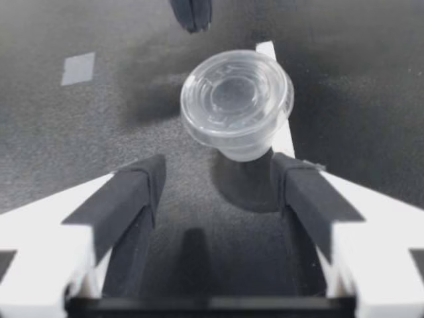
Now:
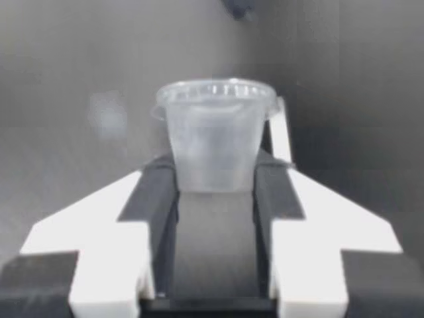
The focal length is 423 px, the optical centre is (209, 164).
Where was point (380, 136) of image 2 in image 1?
[385, 44]
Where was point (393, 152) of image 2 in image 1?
[402, 59]
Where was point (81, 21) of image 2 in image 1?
out of view
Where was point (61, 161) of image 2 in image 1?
[18, 111]
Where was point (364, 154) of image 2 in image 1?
[368, 65]
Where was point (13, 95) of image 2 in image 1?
out of view
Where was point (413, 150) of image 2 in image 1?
out of view
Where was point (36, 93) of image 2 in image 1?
out of view
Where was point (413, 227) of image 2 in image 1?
out of view
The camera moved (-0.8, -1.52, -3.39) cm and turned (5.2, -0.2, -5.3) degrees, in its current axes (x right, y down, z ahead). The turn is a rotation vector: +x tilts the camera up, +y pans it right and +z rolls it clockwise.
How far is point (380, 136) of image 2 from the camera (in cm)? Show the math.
Same point in image 1: (385, 44)
Lens distortion: small
Without the rotation = (385, 44) rotated by (-5.2, 0.2, 5.3) degrees = (392, 101)
Parallax in y = 101 - 136 = -35 px
Pixels from centre = 101 - 164 = -63 px
Depth = (focal length × move down - pixels from centre × move ahead) / parallax = (423 × (-1.52) - (-63) × (-3.39)) / (-35) = (-642.96 - 213.57) / (-35) = -856.53 / (-35) = 24.5 cm
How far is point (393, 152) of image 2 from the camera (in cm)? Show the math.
Same point in image 1: (402, 59)
Lens distortion: small
Without the rotation = (402, 59) rotated by (-5.2, 0.2, 5.3) degrees = (408, 117)
Parallax in y = 117 - 152 = -35 px
Pixels from centre = 117 - 164 = -47 px
Depth = (focal length × move down - pixels from centre × move ahead) / parallax = (423 × (-1.52) - (-47) × (-3.39)) / (-35) = (-642.96 - 159.33) / (-35) = -802.29 / (-35) = 22.9 cm
